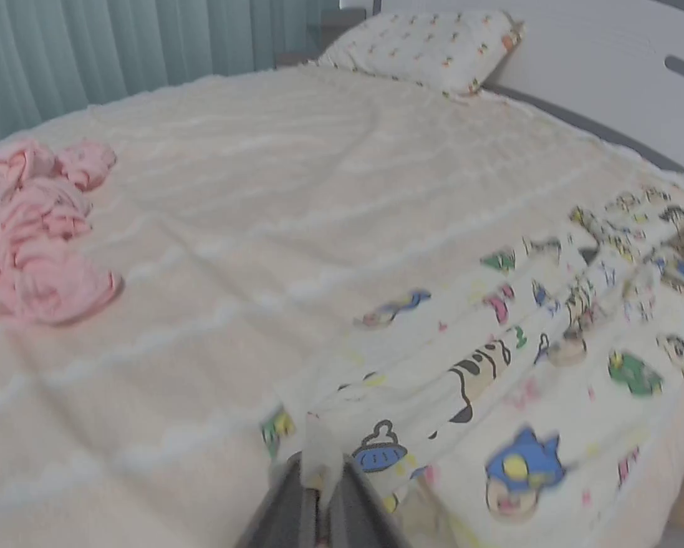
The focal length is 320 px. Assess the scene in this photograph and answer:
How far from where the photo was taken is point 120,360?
0.179 meters

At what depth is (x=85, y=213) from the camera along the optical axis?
306mm

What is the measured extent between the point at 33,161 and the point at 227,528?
0.431m

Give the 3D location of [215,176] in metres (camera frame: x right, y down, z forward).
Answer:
(-0.154, -0.121, 0.371)

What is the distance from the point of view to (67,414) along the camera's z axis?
5.68 inches

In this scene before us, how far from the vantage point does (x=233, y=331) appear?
203 mm

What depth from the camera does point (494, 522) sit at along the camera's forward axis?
0.356 ft

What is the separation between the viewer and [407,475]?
11.7 centimetres

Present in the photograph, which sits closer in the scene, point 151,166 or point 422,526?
point 422,526

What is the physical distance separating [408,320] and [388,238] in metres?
0.127

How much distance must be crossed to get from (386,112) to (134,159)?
18.33 inches

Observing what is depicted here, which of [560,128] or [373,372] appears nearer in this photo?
[373,372]

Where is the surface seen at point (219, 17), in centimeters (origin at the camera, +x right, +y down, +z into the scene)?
(-50.5, -111.0, 111.7)

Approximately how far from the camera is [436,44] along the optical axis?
2.841ft

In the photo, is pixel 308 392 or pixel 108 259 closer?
pixel 308 392

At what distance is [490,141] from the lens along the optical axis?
530 mm

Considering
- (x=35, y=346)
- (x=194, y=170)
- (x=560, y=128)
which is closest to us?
(x=35, y=346)

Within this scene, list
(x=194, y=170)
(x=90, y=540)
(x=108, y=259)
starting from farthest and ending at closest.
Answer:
1. (x=194, y=170)
2. (x=108, y=259)
3. (x=90, y=540)

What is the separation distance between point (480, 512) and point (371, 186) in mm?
320

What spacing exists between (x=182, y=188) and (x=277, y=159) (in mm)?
129

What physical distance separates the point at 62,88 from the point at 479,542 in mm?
1614

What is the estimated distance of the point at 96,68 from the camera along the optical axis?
0.932m

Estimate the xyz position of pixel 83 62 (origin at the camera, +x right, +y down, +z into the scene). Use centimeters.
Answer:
(-97.5, -83.6, 88.6)
